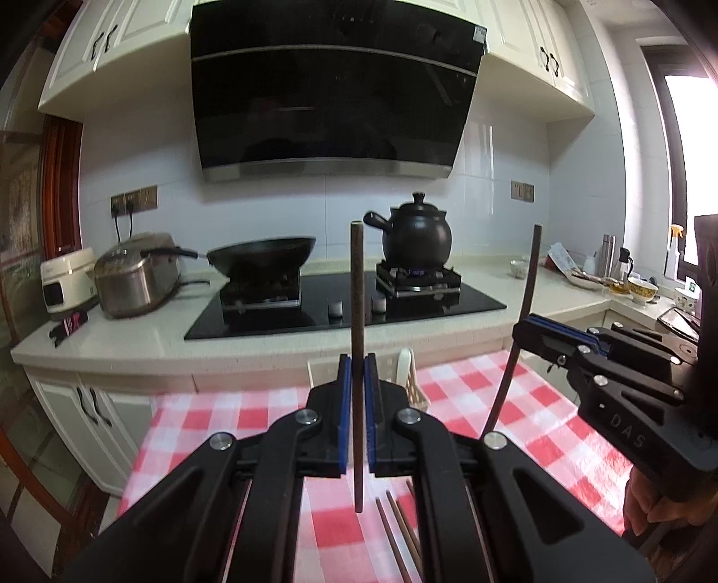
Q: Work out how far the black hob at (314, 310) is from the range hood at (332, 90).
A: Approximately 648 mm.
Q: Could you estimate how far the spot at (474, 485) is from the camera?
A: Approximately 62 mm.
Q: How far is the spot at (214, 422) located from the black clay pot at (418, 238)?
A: Approximately 655 mm.
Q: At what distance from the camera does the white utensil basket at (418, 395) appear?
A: Approximately 360 mm.
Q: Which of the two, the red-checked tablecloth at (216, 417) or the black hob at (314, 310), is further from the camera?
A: The black hob.
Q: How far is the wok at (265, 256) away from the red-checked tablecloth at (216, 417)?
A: Approximately 371 mm.
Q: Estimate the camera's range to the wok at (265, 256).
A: Approximately 615 mm.
